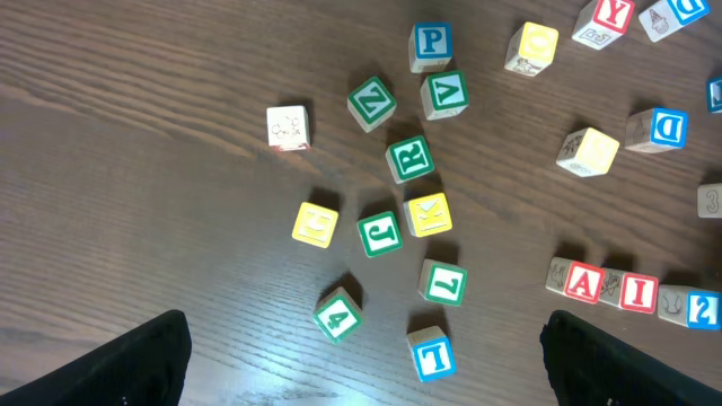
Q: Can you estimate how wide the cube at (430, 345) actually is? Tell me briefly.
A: 1.3 inches wide.
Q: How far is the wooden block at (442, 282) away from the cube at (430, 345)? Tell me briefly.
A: That's roughly 2.0 inches.
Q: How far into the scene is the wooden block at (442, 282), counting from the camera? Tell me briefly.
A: Roughly 11.4 inches from the viewpoint.
